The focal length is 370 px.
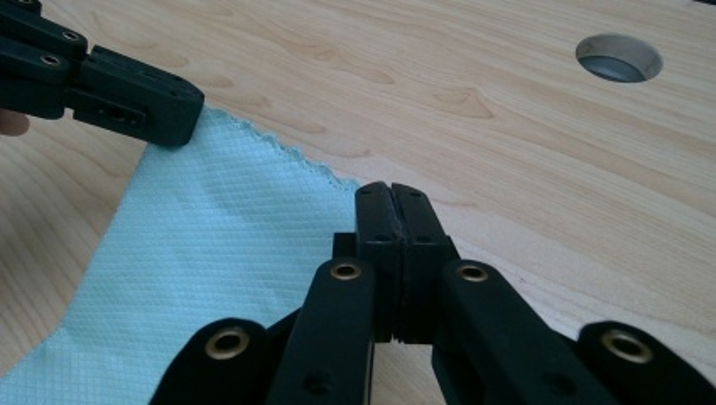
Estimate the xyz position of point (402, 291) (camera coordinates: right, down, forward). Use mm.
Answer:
(10, 19, 79)

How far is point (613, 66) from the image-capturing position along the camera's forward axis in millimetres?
247

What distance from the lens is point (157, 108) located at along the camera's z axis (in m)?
0.14

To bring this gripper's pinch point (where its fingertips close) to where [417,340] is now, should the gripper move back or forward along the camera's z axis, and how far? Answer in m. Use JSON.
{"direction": "back", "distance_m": 0.032}

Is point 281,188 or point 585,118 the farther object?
point 585,118

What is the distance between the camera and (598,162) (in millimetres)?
193

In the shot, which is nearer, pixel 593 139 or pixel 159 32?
pixel 593 139

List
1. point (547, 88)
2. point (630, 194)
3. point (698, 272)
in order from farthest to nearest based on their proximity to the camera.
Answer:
point (547, 88)
point (630, 194)
point (698, 272)

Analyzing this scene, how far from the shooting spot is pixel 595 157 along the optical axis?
19.5 cm

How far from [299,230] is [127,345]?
3.29 inches

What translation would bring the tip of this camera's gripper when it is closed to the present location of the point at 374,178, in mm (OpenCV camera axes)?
(0, -20, 89)

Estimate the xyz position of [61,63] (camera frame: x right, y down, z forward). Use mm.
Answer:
(-96, -45, 119)

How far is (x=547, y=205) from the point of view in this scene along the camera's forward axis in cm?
18.3

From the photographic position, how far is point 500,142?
20.7cm

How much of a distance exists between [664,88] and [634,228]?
107mm

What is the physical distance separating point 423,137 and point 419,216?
0.13 meters

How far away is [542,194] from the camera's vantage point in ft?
0.61

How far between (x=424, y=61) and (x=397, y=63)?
18mm

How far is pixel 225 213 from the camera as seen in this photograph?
0.498 ft

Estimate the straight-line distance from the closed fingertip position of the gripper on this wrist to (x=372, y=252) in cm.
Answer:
3.5

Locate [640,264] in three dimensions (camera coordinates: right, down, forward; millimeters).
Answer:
(127, 28, 163)

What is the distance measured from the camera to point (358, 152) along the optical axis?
0.21m

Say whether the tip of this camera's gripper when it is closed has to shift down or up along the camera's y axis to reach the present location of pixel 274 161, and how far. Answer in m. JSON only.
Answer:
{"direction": "up", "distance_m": 0.022}

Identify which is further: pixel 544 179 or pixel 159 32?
pixel 159 32

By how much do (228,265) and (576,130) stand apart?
7.75 inches

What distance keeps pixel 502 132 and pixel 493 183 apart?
0.04m

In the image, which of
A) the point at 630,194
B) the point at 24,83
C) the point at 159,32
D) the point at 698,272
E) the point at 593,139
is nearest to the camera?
the point at 24,83
